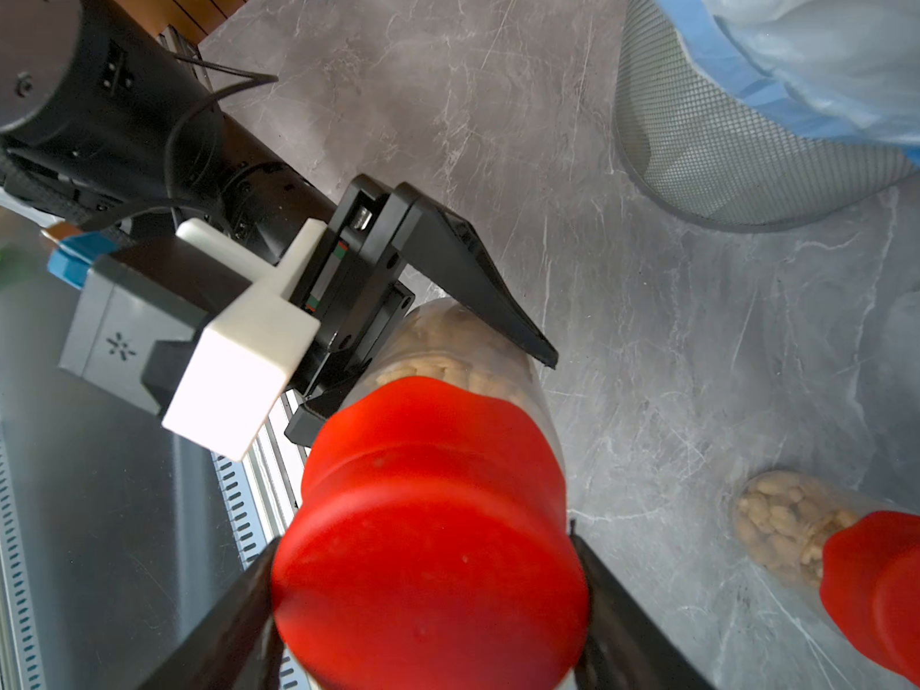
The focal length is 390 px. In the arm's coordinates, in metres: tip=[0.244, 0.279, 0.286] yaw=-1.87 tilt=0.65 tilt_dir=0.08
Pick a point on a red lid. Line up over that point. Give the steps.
Red lid: pixel (432, 587)
Going straight down, the gripper lands at: (429, 557)
Offset right in the image ~ 0.008 m
Offset up in the image ~ 0.007 m (as if seen from straight overhead; perspective puts the point's pixel below the landing spot)
Image right, in the arm's axes = (cos(yaw), sin(yaw)) = (cos(-1.87), sin(-1.87)) = (-0.295, -0.956)
Image up, in the arm's axes = (-sin(yaw), cos(yaw)) = (0.956, -0.295)
Move = offset right * image right + offset up * image up = 0.008 * (-0.295, -0.956) + 0.007 * (0.956, -0.295) = (0.004, -0.010) m
Goal = tip + move = (0.244, 0.279) + (0.004, -0.010) = (0.248, 0.269) m
Length of the move = sqrt(0.004**2 + (-0.010)**2) = 0.011 m
Lined up already (within 0.02 m)? 0.011 < 0.02, so yes
